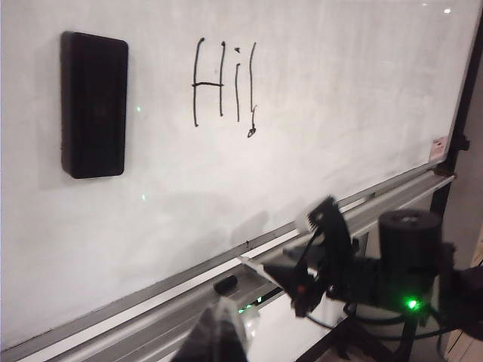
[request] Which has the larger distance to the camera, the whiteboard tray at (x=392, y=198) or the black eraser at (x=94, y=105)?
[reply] The whiteboard tray.
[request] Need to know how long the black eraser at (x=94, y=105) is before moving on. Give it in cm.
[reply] 12.5 centimetres.
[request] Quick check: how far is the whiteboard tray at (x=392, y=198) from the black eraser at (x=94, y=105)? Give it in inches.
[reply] 27.8 inches.
